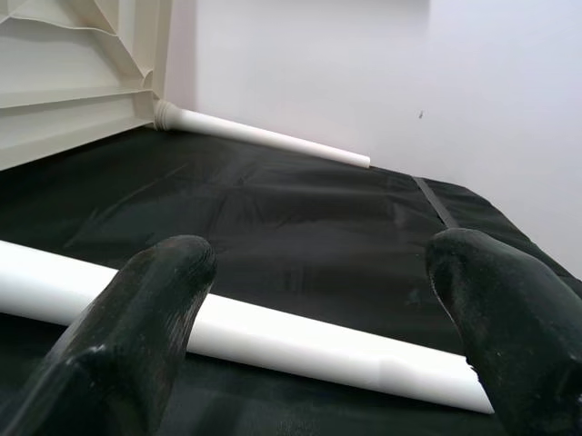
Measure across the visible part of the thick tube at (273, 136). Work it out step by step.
True span ≈ 30.8 cm
Edges: (155, 114), (337, 148)
Span in pixels = sqrt((337 - 155)^2 + (148 - 114)^2) = 185 px
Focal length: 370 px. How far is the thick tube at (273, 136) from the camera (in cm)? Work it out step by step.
Depth = focal length * true span / span in pixels = 370 * 30.8 / 185 = 61.6 cm
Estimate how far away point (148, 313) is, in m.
0.064
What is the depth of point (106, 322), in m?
0.060
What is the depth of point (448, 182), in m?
0.635
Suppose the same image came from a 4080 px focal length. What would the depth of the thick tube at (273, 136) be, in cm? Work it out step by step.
Depth = focal length * true span / span in pixels = 4080 * 30.8 / 185 = 679.3 cm
